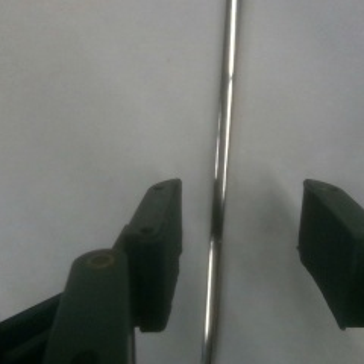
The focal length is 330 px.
Input: What is the depth value of the rod near column 222, row 144 (centimetres)?
Output: 12.3 cm
Input: Depth to the spot at column 252, row 71, please. [centimetres]
Output: 12.1 cm
Input: Estimate the true distance between the spot at column 252, row 71 and the rod near column 222, row 144. [centimetres]
Output: 2.9 cm
Input: distance from camera to the spot at column 104, row 128 (centimetres)?
Output: 12.8 cm
